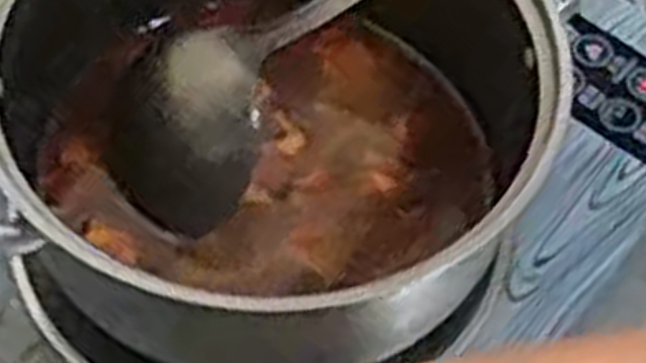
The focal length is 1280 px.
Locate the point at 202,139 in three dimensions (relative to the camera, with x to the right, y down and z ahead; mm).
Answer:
(-52, -18, 550)

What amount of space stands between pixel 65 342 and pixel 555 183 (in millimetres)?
236

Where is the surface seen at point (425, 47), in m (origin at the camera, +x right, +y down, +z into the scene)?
(0.050, -0.066, 0.625)

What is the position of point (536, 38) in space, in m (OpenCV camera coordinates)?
(0.088, -0.059, 0.529)

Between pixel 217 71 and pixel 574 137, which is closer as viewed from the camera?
pixel 217 71

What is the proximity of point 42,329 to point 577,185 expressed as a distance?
0.25m

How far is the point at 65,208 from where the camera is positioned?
1.865ft

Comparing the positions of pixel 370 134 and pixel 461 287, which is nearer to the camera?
pixel 461 287

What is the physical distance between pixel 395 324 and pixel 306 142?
10.9 centimetres

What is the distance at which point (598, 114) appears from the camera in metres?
0.64

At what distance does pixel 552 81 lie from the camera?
1.669ft

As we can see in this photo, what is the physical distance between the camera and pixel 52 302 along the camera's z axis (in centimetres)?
55.4

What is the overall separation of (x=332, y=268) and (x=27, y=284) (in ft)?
0.43

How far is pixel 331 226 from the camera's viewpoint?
0.56 meters

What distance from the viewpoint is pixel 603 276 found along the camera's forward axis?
593mm

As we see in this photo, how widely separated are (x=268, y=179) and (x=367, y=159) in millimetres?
52

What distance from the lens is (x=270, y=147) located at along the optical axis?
0.59 meters

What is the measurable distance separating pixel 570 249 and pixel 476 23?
113 millimetres

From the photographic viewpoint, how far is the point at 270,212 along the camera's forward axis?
0.57 metres

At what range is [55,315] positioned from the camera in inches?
21.78
